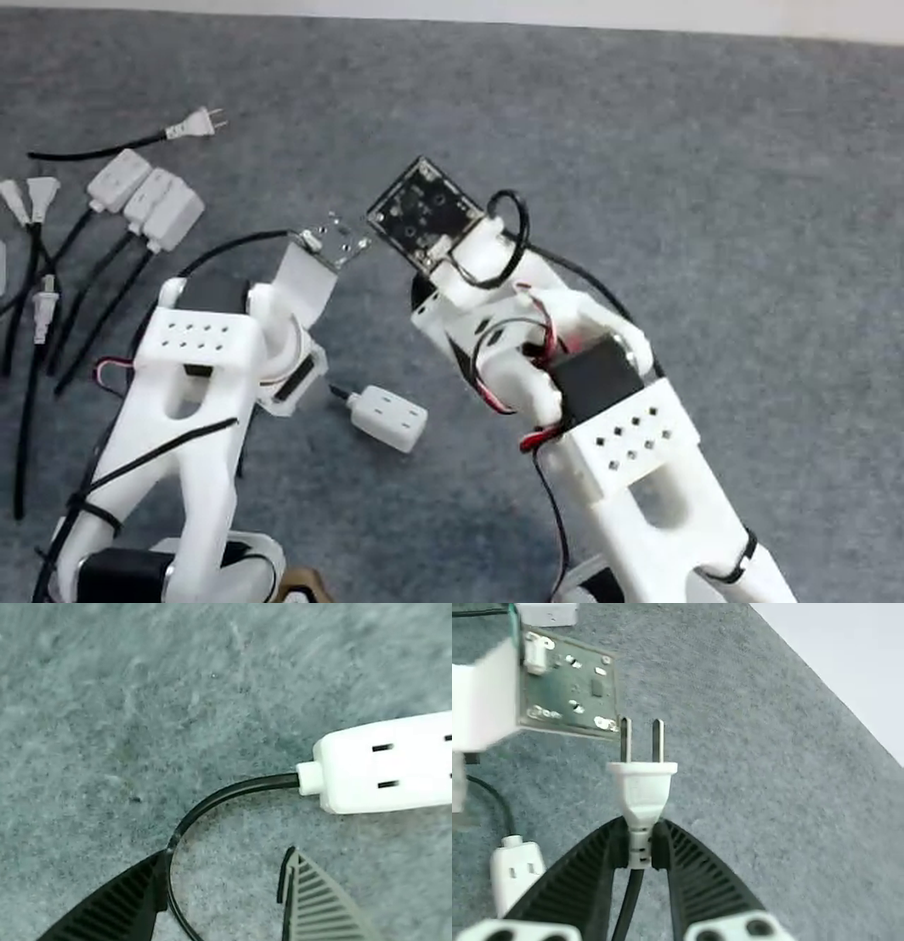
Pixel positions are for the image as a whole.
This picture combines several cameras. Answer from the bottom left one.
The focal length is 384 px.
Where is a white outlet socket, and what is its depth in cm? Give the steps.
Position in the image: (390, 771)
Edges: (374, 722), (385, 810)
Size in the image = √((385 − 374)² + (810 − 722)²) = 89 px
True size ≈ 2.8 cm
Depth = focal length × true size / size in the image = 384 × 2.8 / 89 = 12.1 cm
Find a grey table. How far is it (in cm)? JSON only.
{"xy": [44, 729], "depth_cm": 14.7}
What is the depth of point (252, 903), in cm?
16.5
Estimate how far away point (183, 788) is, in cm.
14.9
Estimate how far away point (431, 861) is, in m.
0.153
